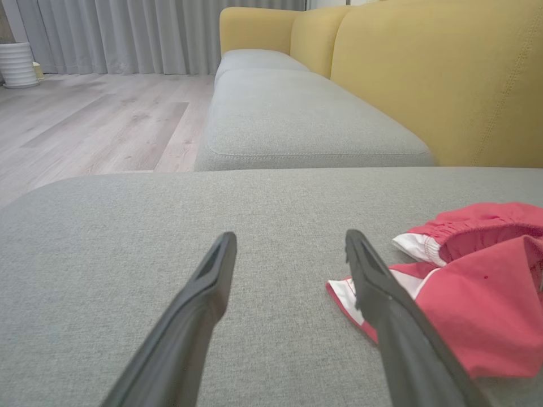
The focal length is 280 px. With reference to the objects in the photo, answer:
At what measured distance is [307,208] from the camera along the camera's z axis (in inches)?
12.58

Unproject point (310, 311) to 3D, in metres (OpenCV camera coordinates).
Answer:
(0.030, 0.082, 0.204)

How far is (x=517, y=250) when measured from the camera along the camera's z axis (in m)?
0.16

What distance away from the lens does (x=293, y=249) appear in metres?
0.26

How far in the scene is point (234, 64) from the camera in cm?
168.9

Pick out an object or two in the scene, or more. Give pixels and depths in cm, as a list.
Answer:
- yellow backrest (464, 74): 60.3 cm

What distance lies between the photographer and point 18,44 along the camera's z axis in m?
2.47

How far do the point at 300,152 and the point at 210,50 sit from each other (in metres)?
3.34

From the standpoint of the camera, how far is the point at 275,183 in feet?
1.26

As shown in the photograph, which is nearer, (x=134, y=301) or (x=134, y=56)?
(x=134, y=301)

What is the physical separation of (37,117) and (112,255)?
7.210ft

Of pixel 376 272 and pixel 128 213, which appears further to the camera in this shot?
pixel 128 213

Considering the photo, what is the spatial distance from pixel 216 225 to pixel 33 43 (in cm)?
417.5

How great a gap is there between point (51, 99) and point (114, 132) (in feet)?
3.75

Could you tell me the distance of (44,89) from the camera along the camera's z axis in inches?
101.38

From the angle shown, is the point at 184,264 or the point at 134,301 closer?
the point at 134,301

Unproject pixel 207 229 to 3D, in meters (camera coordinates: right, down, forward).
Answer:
(-0.065, 0.027, 0.287)

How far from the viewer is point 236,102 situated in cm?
83.9
